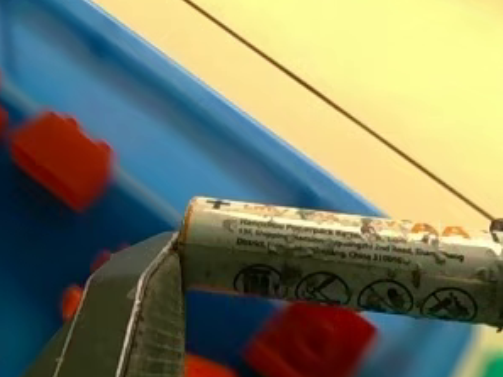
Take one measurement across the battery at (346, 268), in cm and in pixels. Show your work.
Actual size ≈ 1.3 cm
Opposite edges: (342, 305), (353, 216)
Apparent size = √((353 - 342)² + (305 - 216)²) = 90 px
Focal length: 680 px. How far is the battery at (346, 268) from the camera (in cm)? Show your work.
Depth = focal length · actual size / apparent size = 680 · 1.3 / 90 = 9.8 cm
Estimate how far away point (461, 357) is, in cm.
17.6
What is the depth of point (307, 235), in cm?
9.7
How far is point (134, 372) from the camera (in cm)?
6.6
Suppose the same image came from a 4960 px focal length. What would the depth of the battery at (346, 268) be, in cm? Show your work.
Depth = focal length · actual size / apparent size = 4960 · 1.3 / 90 = 71.6 cm
